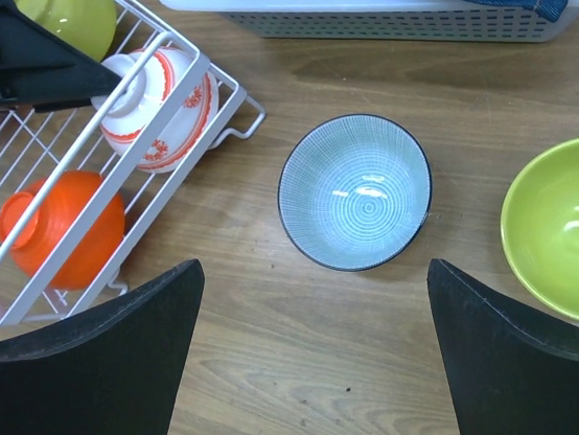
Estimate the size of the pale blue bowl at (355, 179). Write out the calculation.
True size ≈ 11.2 cm
Opposite edges: (354, 115), (354, 270)
Size in pixels = 270 − 115 = 155 px
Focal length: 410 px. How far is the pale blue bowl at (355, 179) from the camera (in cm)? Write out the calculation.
Distance from the camera = focal length × true size / size in pixels = 410 × 11.2 / 155 = 29.6 cm
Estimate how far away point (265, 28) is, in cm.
36.9
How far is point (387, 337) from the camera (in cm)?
32.0
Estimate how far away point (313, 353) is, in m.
0.336
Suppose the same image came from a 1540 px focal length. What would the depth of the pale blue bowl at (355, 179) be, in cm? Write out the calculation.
Distance from the camera = focal length × true size / size in pixels = 1540 × 11.2 / 155 = 111.3 cm
